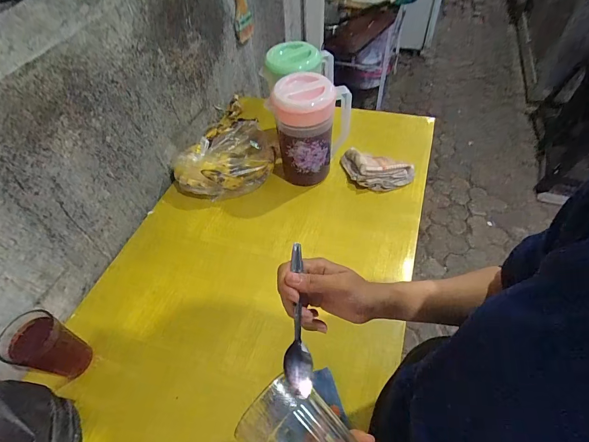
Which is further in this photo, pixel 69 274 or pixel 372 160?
pixel 372 160

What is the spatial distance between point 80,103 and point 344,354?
612 mm

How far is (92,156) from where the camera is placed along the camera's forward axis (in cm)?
62.1

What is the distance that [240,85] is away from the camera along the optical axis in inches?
43.63

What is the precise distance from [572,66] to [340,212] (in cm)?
210.1

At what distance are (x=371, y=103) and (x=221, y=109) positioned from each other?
1.483m

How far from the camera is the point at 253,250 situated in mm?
699

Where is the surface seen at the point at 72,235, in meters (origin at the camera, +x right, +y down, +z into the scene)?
(-0.411, 0.027, 0.622)

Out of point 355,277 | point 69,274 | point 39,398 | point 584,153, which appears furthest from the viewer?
point 584,153

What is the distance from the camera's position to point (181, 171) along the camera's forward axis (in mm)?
773

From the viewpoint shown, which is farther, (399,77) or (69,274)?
(399,77)

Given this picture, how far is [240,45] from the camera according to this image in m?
1.037

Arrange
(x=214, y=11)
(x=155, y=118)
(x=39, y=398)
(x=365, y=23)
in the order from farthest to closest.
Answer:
(x=365, y=23) > (x=214, y=11) > (x=155, y=118) > (x=39, y=398)

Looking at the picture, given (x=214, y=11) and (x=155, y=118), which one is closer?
(x=155, y=118)

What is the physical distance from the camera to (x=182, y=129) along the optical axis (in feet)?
2.825

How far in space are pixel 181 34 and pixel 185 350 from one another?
27.27 inches

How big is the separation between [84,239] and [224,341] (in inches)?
13.31

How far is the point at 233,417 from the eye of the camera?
0.503 meters

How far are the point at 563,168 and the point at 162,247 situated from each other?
181.7 centimetres

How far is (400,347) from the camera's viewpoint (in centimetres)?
55.2

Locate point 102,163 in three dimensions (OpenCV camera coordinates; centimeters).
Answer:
(-36.9, -11.0, 64.5)

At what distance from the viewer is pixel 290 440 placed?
268 millimetres

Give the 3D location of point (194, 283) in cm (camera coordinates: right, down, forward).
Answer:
(-19.6, 12.3, 65.9)
